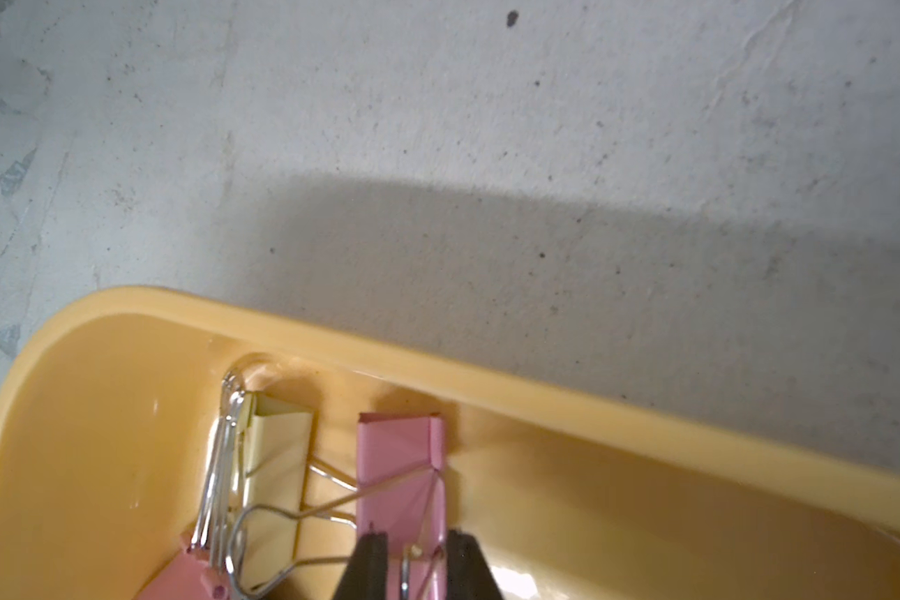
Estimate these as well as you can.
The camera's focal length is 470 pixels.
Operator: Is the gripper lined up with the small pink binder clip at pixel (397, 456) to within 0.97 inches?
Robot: yes
